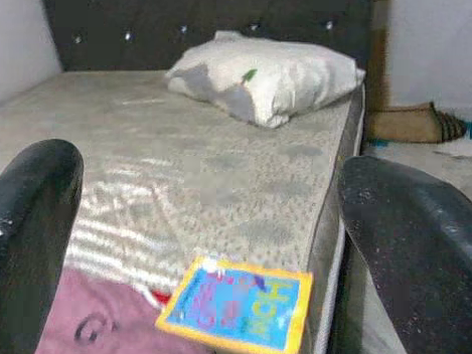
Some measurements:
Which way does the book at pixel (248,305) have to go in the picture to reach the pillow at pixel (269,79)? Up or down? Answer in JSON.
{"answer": "up"}

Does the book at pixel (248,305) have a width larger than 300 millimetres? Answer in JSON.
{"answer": false}

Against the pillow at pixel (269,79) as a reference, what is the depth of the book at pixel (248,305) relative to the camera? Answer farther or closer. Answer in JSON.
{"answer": "closer"}

